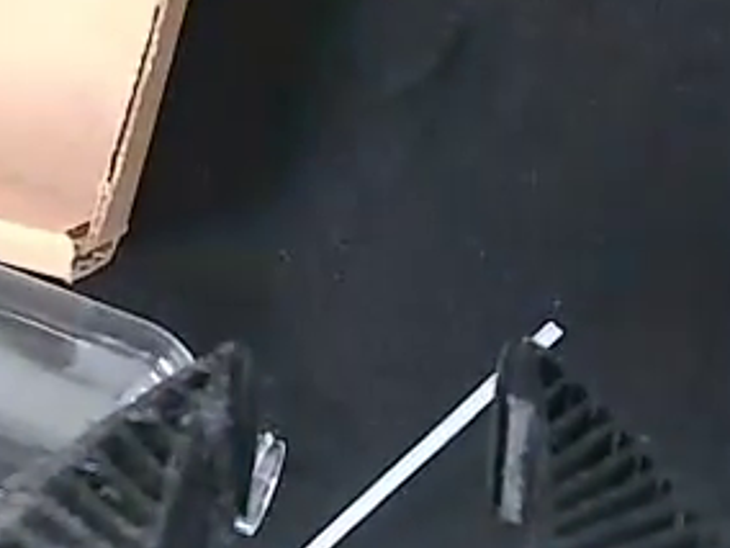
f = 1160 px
How far off is the surface at [373, 9] from whoever took this picture, in centimetres? Leave out the unit.
Answer:
22.6
How far off is the surface at [368, 492] from whoever took this picture, in centimetres? Leave out the unit.
Answer:
23.4
How far off is the surface at [715, 14] from whoever took this picture, in centimetres? Leave out the unit.
Answer:
23.1
How far off is the surface at [715, 11] from whoever took this picture, in centimetres? Leave out the unit.
Answer:
23.1
How far off is the surface at [191, 21] from whoever took this picture, in centimetres? Leave out the unit.
Answer:
22.4
